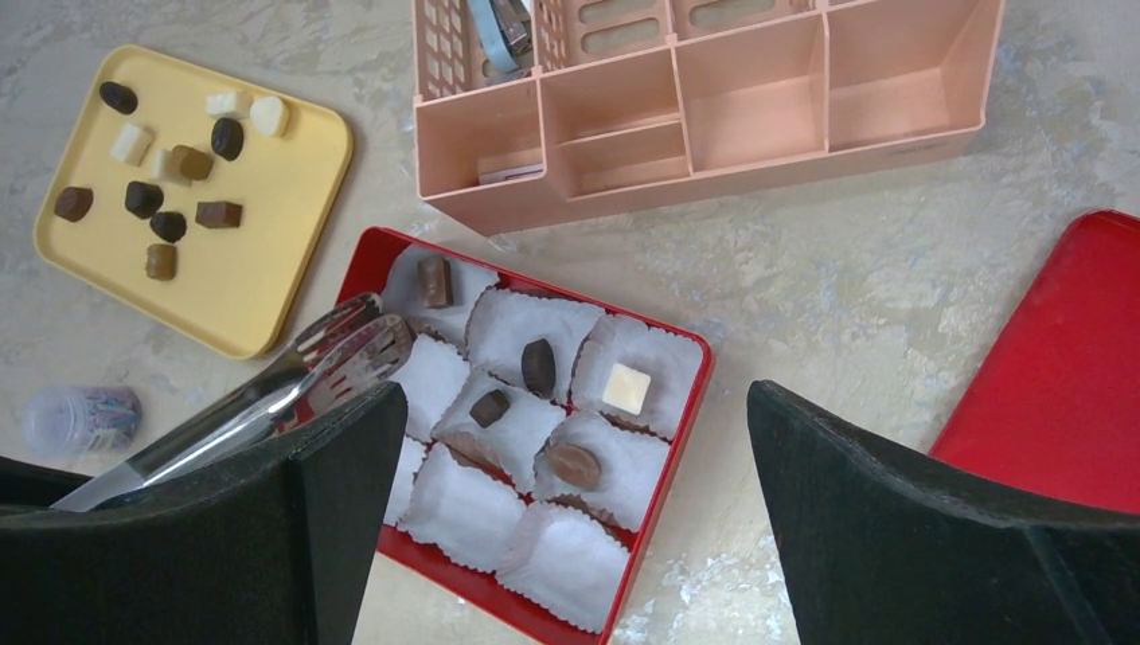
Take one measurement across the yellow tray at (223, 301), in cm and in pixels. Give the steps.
Physical size ≈ 22.4 cm
Edge pixels: (143, 310), (239, 79)
Size in the image = √((239 − 143)² + (310 − 79)²) = 250 px
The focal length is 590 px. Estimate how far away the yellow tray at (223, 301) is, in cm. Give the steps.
Depth = focal length × physical size ÷ size in the image = 590 × 22.4 ÷ 250 = 52.9 cm
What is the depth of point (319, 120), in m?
0.489
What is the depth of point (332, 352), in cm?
32.5
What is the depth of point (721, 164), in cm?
38.1
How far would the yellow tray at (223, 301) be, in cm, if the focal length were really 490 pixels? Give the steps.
Depth = focal length × physical size ÷ size in the image = 490 × 22.4 ÷ 250 = 43.9 cm
